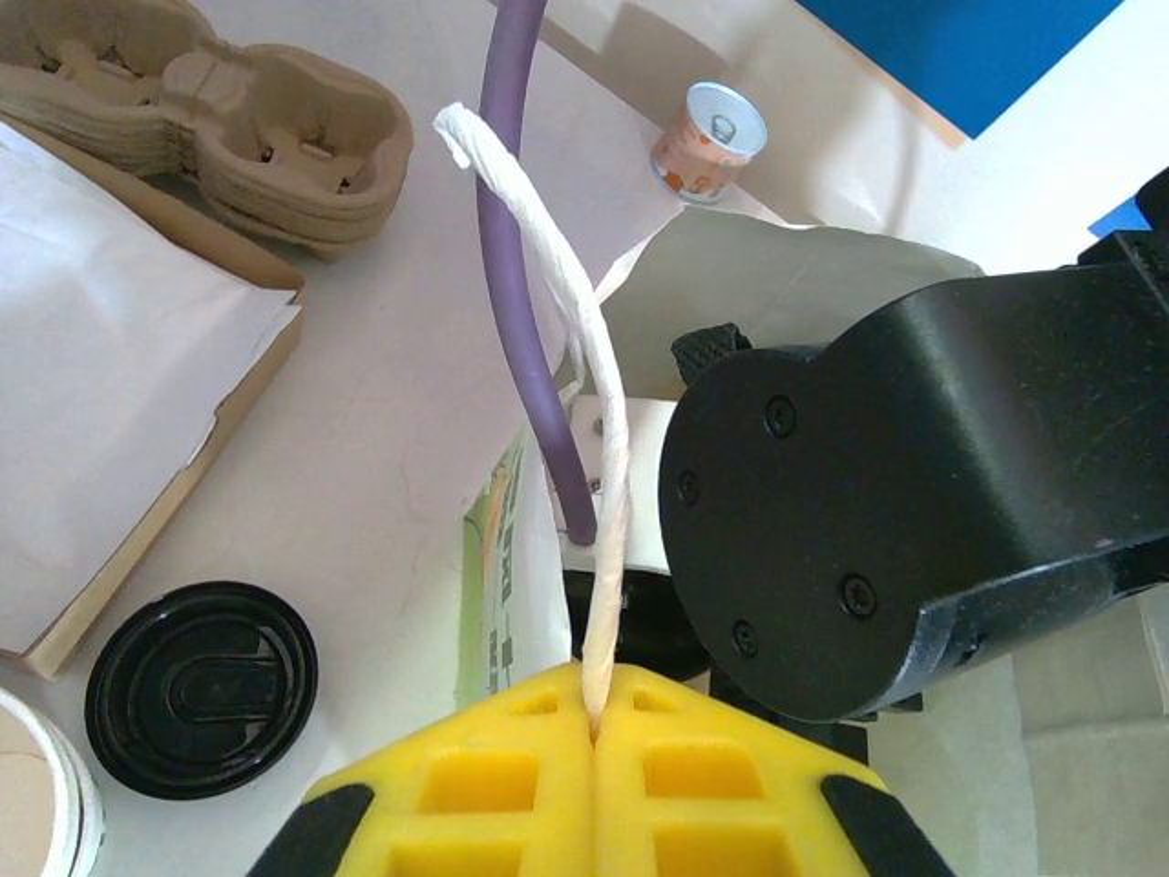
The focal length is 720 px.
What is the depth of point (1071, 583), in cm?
10.8
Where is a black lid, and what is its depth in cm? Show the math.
Location: (201, 693)
Edge pixels: (129, 619), (273, 762)
Apparent span = sqrt((273 - 129)**2 + (762 - 619)**2) = 203 px
Physical span ~ 8.8 cm
Depth = focal length * physical span / apparent span = 720 * 8.8 / 203 = 31.2 cm
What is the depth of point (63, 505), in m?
0.31
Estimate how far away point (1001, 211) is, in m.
0.63
